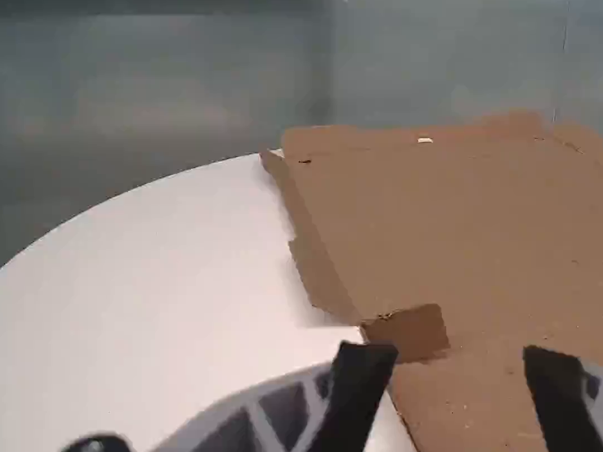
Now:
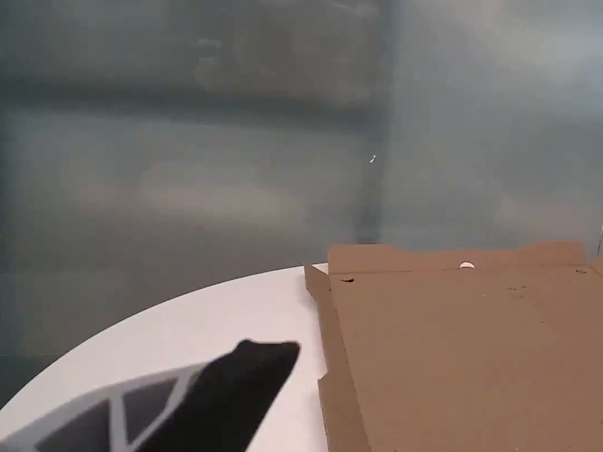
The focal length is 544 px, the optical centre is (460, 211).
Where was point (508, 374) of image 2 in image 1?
[479, 232]
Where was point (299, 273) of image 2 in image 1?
[255, 159]
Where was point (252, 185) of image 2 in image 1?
[196, 85]
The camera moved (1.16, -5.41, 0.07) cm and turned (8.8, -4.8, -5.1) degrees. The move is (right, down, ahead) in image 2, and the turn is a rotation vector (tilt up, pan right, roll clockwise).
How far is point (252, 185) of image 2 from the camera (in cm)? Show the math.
In image 1: (196, 85)
Lens distortion: too large to triangulate
Depth by eye ≈ 82.4 cm
